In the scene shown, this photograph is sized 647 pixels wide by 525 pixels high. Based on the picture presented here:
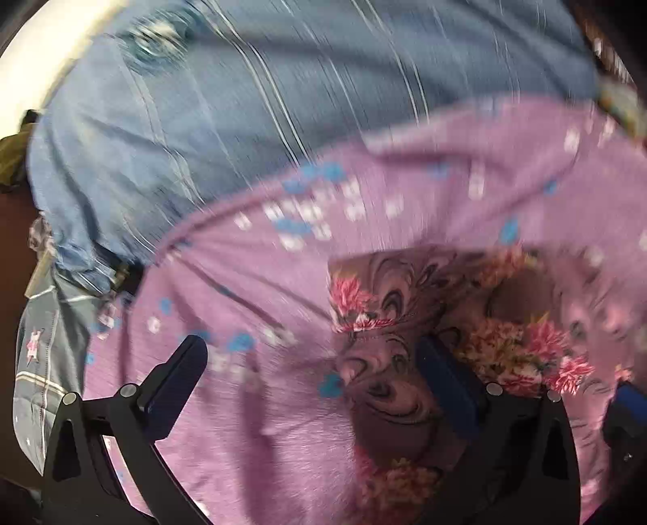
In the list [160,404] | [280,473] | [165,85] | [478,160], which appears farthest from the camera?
[165,85]

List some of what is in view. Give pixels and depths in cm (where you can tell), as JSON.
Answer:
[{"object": "blue striped cloth", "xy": [283, 89], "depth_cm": 22.3}, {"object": "grey checked cloth", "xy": [41, 364]}]

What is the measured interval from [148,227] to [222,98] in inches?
8.71

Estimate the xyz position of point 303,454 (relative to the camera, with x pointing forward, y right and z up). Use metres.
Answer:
(0.119, -0.005, -0.115)

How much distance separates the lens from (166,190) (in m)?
0.291

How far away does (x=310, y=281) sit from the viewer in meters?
0.192

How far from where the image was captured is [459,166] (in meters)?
0.192

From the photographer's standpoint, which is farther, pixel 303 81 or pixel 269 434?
pixel 303 81

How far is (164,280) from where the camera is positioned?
287 millimetres

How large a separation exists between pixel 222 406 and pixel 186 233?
232 mm

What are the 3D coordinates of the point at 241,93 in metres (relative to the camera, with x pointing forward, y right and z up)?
(0.226, -0.079, 0.194)

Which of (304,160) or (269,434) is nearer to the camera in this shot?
(269,434)

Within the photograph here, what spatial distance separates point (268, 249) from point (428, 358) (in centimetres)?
18.0

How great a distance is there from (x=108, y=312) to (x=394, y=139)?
482mm

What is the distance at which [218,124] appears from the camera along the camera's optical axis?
0.809 ft

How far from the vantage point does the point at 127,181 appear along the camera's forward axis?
0.283 meters

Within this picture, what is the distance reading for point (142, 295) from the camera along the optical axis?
1.004 feet

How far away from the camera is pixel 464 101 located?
0.201 m
